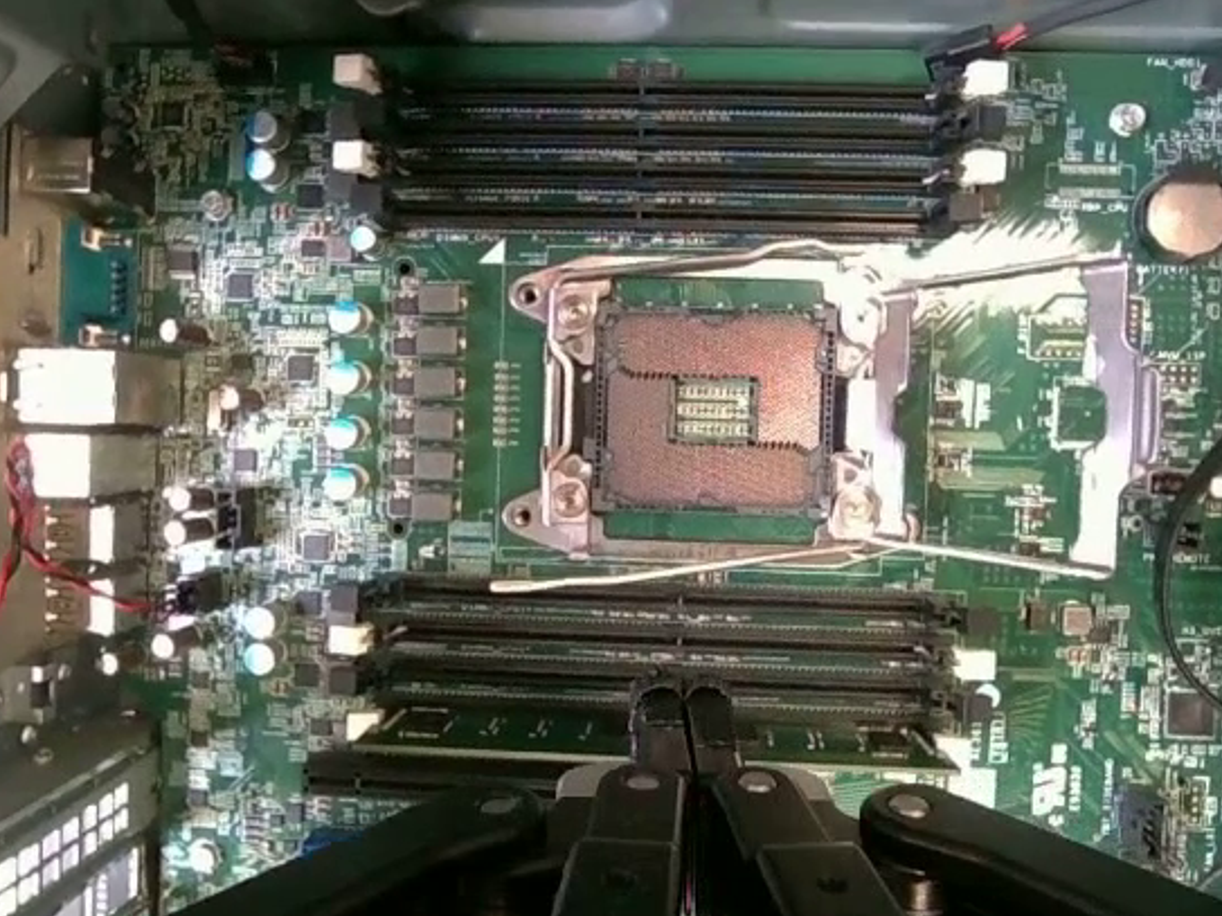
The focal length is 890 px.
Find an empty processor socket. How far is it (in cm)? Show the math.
Location: (714, 406)
Edges: (594, 407), (830, 412)
Span in the image = √((830 - 594)² + (412 - 407)²) = 236 px
Actual span ≈ 5.8 cm
Depth = focal length · actual span / span in the image = 890 · 5.8 / 236 = 21.9 cm
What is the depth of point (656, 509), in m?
0.221
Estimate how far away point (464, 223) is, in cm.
22.1
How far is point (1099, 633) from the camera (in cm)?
21.7
